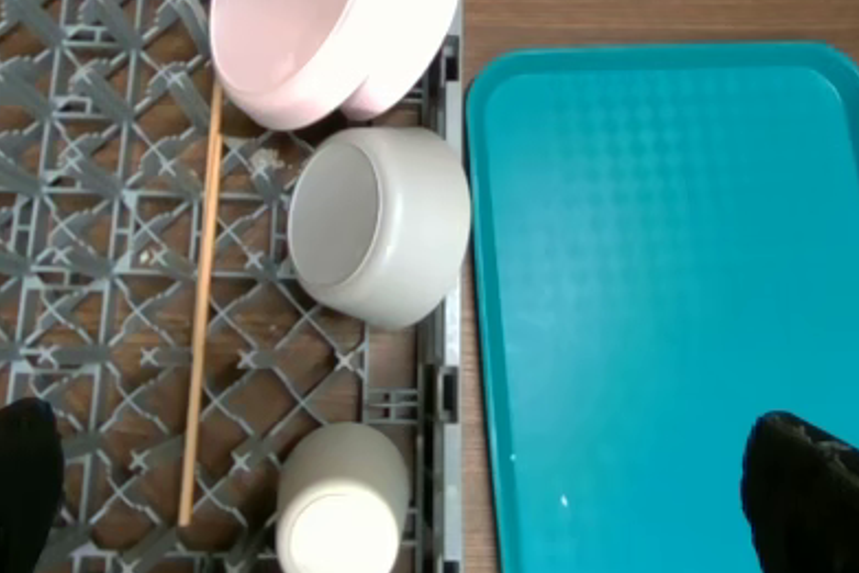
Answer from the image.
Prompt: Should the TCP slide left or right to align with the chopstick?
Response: left

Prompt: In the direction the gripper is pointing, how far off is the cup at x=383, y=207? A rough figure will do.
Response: 250 mm

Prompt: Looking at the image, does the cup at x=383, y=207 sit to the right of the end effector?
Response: no

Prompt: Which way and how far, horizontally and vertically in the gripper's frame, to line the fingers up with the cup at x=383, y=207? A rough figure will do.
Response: left by 12 mm / down by 97 mm

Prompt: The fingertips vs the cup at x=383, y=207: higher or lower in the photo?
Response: lower

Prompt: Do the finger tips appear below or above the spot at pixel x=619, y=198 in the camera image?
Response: below

